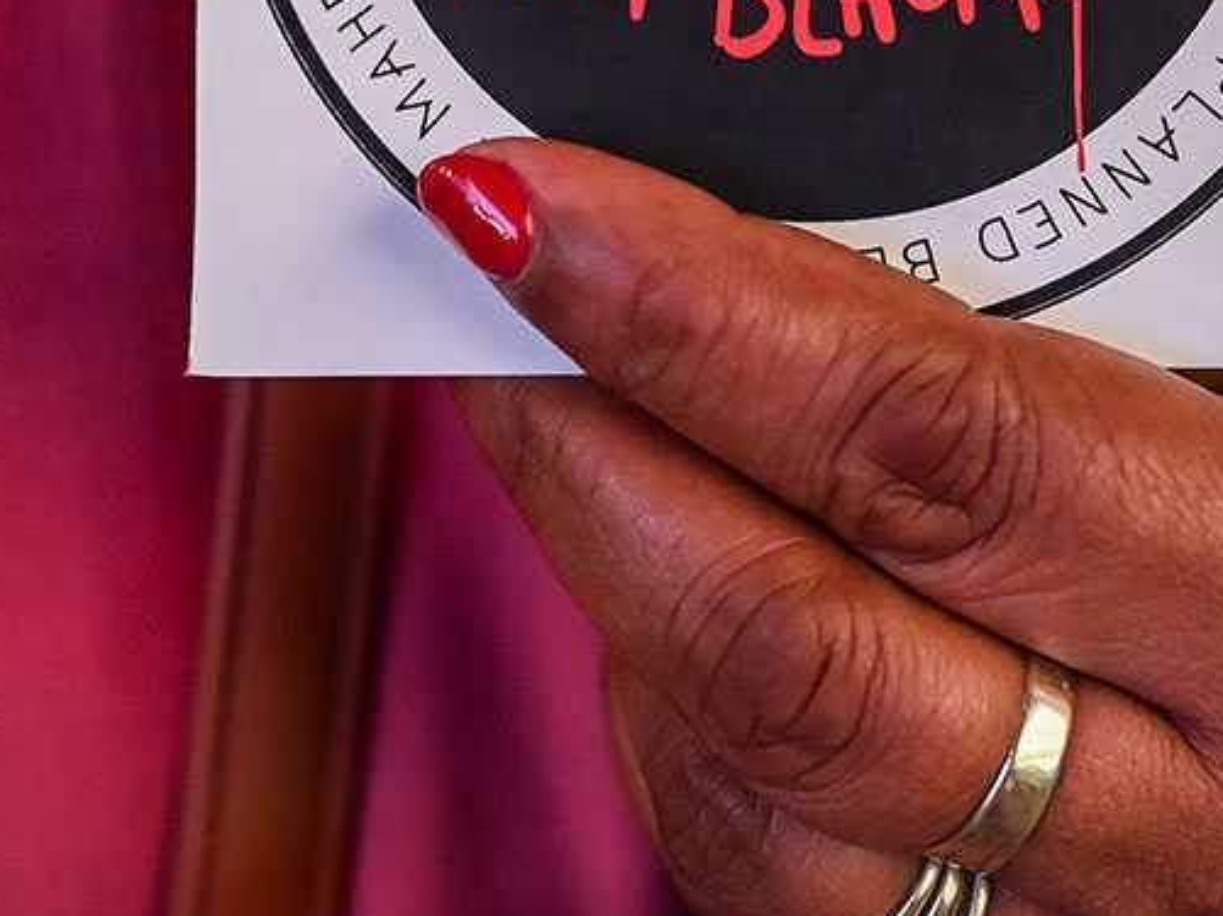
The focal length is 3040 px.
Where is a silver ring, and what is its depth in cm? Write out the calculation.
Pixel: (1019, 773)
Edge pixels: (975, 873), (1065, 672)
Size in pixels = sqrt((1065 - 975)**2 + (873 - 672)**2) = 220 px
Real size ~ 1.8 cm
Depth = focal length * real size / size in pixels = 3040 * 1.8 / 220 = 24.9 cm
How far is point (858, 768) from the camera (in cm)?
24.3
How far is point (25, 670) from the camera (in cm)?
28.5
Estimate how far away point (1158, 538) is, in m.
0.242
